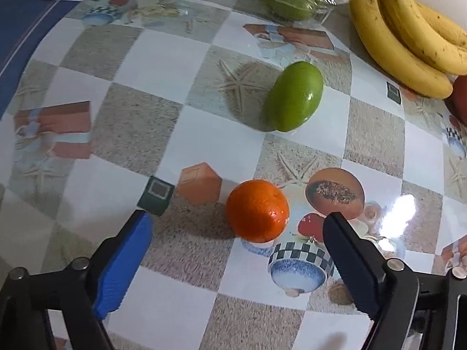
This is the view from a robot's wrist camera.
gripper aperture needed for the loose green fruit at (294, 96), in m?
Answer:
About 0.036 metres, judging by the image.
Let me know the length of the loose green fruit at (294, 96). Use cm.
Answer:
around 5.8 centimetres
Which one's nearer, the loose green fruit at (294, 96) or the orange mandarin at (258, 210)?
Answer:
The orange mandarin, it seems.
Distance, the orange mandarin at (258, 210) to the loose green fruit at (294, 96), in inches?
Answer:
Close to 3.2 inches.
